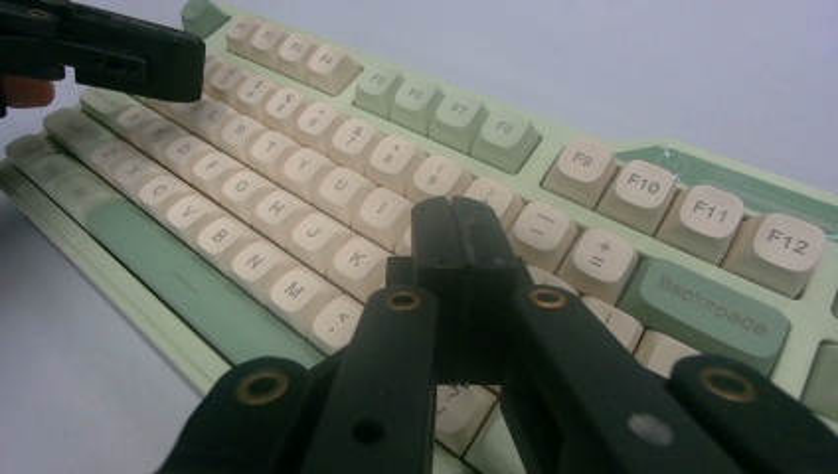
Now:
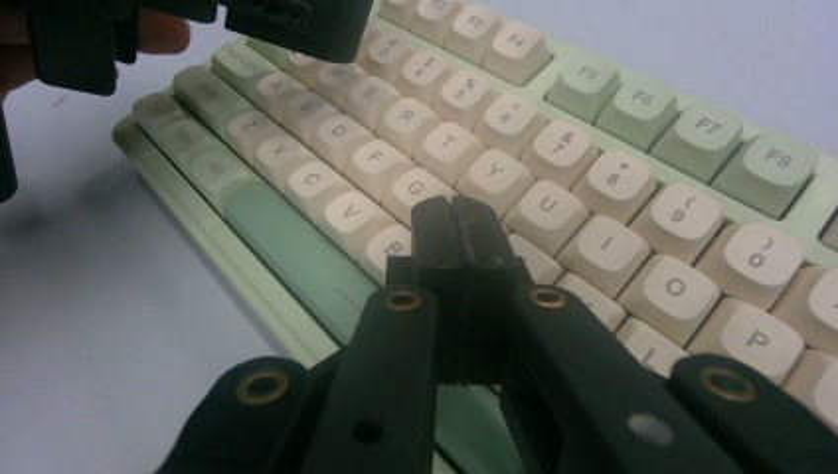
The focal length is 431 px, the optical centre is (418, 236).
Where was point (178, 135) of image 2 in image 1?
[47, 168]
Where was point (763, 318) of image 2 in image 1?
hidden
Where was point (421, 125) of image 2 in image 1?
[250, 136]
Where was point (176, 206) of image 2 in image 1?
[49, 229]
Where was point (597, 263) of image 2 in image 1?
[373, 224]
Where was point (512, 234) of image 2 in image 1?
[315, 211]
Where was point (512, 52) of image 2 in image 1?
[323, 68]
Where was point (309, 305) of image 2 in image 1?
[155, 290]
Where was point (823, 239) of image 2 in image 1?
[542, 184]
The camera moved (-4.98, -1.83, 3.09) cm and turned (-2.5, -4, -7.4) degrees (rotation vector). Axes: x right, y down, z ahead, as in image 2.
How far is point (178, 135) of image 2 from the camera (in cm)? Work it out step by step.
Same point in image 1: (47, 168)
Lens distortion: small
With the camera's turn undone = (47, 168) rotated by (2.5, 4, 7.4) degrees = (105, 109)
Disparity in x = 105 - 178 = -73 px
Pixels from centre = 105 - 418 = -313 px
Depth = (focal length × move right - pixels from centre × move ahead) / disparity = (431 × (-4.98) - (-313) × 3.09) / (-73) = (-2146.38 - (-967.17)) / (-73) = -1179.21 / (-73) = 16.2 cm
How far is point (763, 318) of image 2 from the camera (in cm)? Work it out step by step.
Same point in image 1: hidden, so can't triangulate
Estimated depth ≈ 9.7 cm
